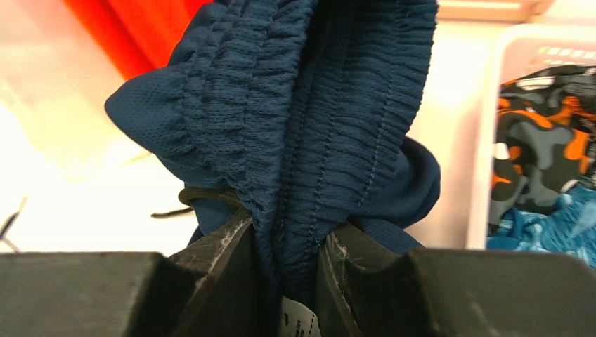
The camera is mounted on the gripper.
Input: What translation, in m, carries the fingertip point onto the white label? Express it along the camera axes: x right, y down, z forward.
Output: [0.004, 0.037, -0.044]
